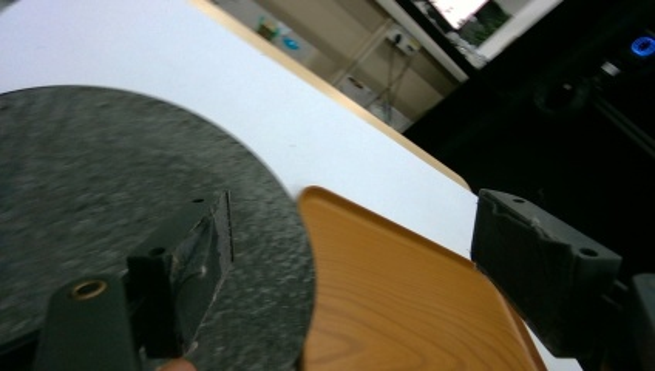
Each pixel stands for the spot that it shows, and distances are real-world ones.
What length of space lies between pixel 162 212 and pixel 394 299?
21.5 cm

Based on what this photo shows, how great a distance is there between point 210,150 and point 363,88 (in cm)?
149.1

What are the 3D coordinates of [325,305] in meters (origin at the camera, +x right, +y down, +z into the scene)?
(-0.002, 0.090, 0.252)

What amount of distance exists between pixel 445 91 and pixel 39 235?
1710 mm

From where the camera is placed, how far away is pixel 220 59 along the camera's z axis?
1.177 ft

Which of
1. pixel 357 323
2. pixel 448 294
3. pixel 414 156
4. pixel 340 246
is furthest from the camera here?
pixel 414 156

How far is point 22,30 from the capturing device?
22.0 centimetres

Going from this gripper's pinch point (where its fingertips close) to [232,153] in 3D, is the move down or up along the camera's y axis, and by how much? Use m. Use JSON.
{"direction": "up", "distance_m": 0.032}

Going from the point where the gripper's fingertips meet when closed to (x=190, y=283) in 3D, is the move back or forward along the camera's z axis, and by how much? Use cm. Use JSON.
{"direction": "back", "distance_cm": 4.2}

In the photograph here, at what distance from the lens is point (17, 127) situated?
0.17 meters

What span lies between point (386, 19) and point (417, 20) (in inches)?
16.94

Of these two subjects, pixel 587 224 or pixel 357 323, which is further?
pixel 587 224

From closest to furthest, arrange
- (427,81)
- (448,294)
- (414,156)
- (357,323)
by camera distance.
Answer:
(357,323), (448,294), (414,156), (427,81)

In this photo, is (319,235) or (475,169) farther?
(475,169)

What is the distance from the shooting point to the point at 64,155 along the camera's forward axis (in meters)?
0.18

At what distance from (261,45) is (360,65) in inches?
45.46

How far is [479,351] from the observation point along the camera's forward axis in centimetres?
35.8

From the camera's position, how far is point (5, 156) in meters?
0.16

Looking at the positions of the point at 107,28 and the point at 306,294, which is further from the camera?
the point at 107,28

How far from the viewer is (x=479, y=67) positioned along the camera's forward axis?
1.22 m

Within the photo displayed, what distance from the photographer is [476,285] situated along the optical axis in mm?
458

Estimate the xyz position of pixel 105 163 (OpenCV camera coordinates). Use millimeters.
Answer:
(-130, -13, 195)

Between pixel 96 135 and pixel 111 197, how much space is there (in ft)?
0.14

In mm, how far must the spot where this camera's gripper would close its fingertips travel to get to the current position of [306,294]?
128

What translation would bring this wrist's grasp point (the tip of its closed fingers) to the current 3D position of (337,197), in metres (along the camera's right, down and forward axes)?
(0.000, 0.004, 0.223)

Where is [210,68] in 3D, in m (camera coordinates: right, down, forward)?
(-0.119, -0.119, 0.339)

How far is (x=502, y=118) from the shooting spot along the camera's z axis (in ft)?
4.17
